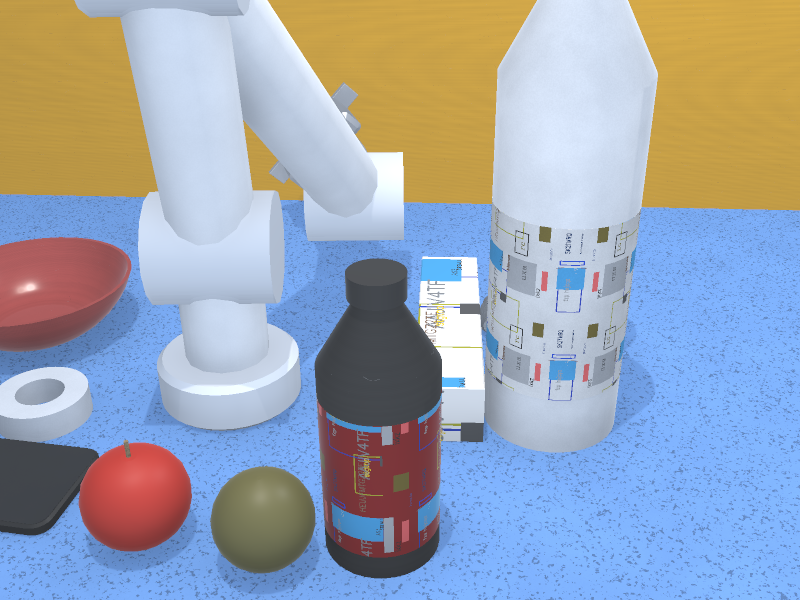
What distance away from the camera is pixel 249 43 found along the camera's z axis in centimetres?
50.4

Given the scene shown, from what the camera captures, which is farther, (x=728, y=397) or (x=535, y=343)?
(x=728, y=397)

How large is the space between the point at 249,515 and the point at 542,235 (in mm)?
220

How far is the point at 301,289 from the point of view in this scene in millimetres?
774

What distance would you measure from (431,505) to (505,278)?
14.4 centimetres

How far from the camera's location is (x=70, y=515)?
1.718ft

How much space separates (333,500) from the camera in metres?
0.467

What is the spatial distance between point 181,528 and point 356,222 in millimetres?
299

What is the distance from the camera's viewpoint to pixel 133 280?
79.2 centimetres

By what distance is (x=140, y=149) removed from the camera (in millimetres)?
1107

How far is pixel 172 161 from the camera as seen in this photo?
1.665 ft

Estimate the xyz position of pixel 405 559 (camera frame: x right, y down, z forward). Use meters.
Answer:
(0.003, 0.138, 0.475)

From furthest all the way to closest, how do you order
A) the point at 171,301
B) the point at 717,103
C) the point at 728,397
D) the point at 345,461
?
the point at 717,103 > the point at 728,397 > the point at 171,301 > the point at 345,461

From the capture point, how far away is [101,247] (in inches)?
29.67

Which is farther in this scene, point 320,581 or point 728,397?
point 728,397

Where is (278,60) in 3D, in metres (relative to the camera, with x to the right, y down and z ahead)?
(-0.072, -0.142, 0.532)

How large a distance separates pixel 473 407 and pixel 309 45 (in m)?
0.606
